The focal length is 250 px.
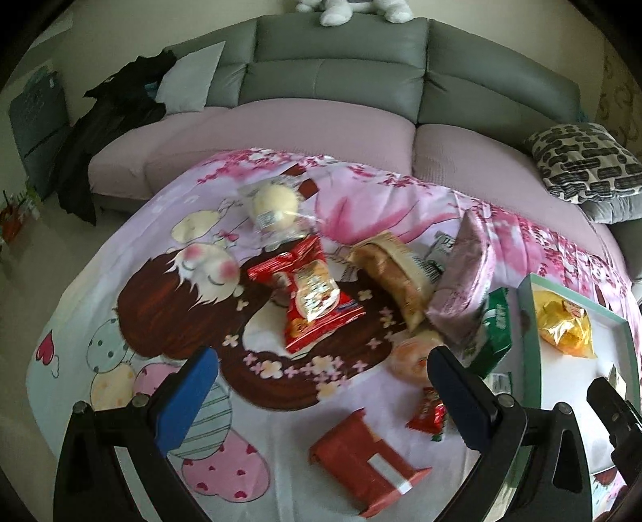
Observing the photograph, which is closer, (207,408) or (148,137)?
(207,408)

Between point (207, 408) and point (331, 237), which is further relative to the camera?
point (331, 237)

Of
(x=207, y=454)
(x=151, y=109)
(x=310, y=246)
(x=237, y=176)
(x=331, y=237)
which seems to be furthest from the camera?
(x=151, y=109)

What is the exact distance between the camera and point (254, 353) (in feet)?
0.615

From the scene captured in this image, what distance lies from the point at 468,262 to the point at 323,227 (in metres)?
0.164

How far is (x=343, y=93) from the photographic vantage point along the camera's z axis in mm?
789

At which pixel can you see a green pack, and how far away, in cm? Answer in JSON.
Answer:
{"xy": [493, 334], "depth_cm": 14.0}

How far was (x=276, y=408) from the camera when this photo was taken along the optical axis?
158mm

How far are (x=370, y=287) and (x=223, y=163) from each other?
1.124 feet

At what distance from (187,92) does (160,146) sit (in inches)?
18.87

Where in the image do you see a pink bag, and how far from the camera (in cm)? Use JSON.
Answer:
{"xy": [463, 290], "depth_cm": 16.9}

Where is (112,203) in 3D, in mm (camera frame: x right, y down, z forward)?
(-922, -275, 795)

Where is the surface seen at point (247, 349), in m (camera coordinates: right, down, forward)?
(-0.061, 0.072, 0.189)

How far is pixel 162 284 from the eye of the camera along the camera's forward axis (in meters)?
0.222

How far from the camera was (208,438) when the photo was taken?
0.443ft

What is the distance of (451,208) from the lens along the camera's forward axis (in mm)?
326

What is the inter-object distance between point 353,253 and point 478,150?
0.579m

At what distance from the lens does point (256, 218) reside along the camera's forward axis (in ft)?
0.812

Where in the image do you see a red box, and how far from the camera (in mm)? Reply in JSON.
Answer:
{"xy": [365, 463], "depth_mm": 115}

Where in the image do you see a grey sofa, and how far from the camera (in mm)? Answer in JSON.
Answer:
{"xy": [338, 71], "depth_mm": 768}

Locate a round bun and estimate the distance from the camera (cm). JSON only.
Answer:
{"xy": [276, 204], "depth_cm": 24.8}

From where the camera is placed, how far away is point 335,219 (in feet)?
0.967

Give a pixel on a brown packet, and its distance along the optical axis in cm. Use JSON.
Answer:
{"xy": [393, 274], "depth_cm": 20.6}
